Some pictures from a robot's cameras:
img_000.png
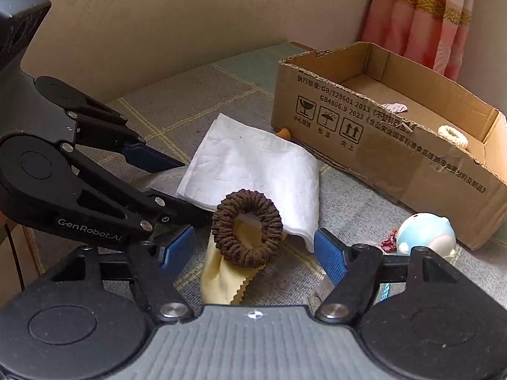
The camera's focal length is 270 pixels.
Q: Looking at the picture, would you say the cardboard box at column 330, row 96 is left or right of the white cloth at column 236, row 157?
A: Right.
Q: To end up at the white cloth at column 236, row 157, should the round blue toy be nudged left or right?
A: Left.
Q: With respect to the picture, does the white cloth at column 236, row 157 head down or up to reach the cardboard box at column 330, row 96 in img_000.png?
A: Up.
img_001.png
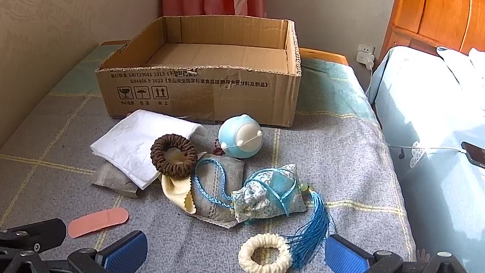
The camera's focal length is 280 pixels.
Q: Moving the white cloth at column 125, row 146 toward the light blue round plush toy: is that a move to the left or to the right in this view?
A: Right.
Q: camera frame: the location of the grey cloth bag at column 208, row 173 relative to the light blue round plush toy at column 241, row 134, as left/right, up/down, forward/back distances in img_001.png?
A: Left 3.2 centimeters, then down 3.8 centimeters, then back 0.7 centimeters.
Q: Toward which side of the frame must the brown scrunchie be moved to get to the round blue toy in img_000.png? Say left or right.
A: Right.
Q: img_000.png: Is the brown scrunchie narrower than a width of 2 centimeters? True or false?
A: False.
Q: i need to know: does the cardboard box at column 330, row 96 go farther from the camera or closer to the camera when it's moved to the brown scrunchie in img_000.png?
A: Closer.
